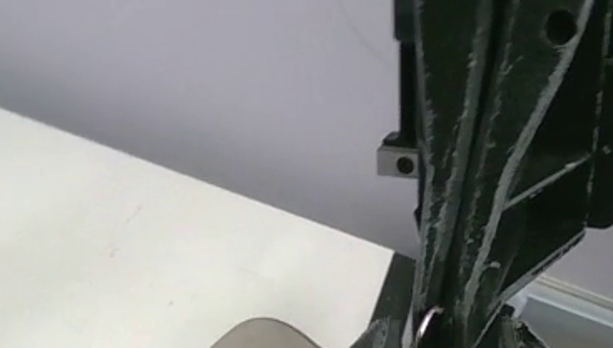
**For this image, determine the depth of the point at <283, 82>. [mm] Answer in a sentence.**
The point at <283, 82> sits 887 mm from the camera.

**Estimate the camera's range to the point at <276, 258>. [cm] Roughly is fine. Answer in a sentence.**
The point at <276, 258> sits 81 cm from the camera.

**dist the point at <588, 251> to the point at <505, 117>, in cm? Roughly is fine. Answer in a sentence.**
As the crow flies, the point at <588, 251> to the point at <505, 117> is 76 cm.

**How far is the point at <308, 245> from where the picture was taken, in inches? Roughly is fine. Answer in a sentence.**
From the lens, the point at <308, 245> is about 33 in away.

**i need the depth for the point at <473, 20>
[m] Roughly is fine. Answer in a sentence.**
Measured from the camera, the point at <473, 20> is 0.18 m away.

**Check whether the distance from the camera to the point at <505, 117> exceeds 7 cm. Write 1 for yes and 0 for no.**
1

